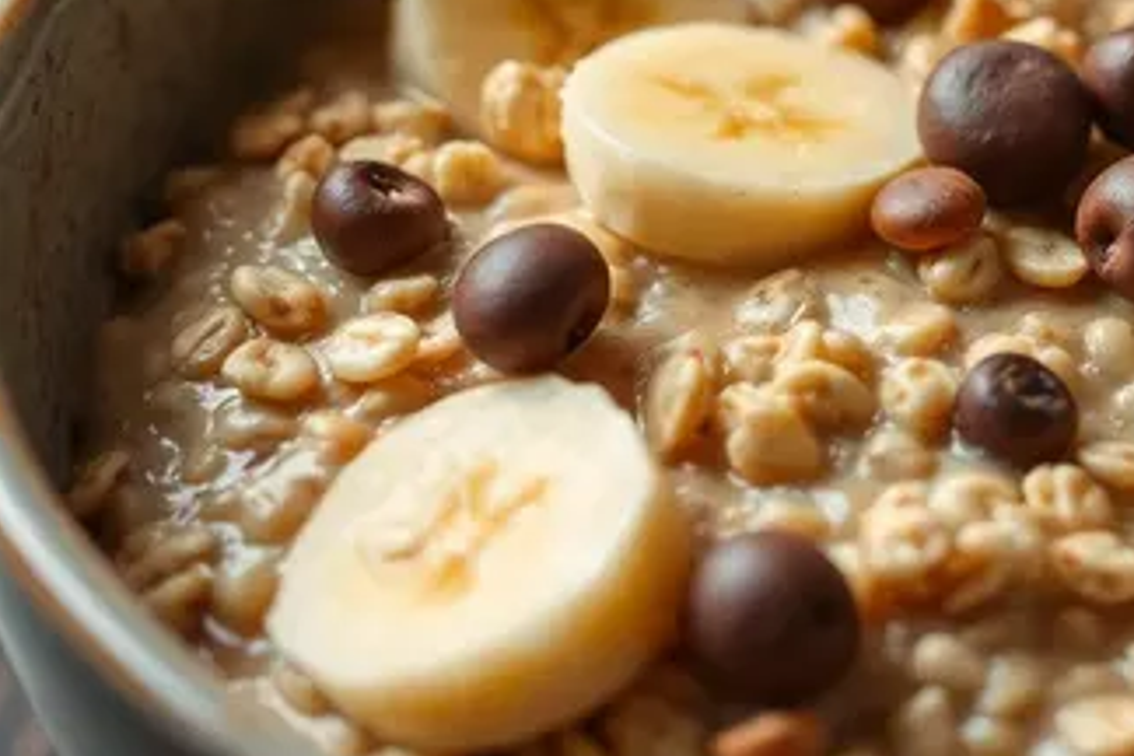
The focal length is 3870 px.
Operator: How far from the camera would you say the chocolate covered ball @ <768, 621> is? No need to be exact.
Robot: Approximately 10 inches
